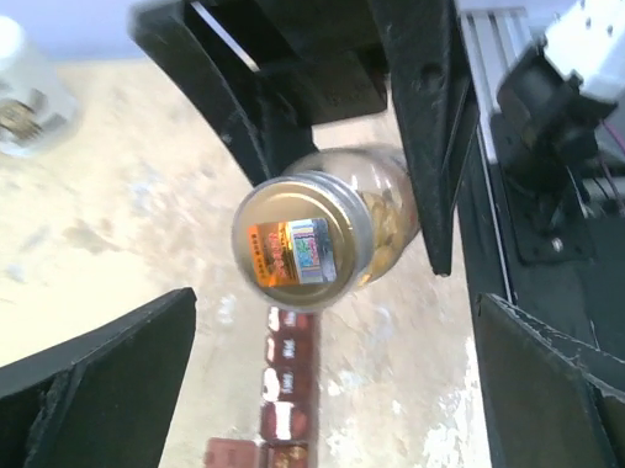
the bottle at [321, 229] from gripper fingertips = 2.9 cm
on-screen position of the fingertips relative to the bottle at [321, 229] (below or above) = below
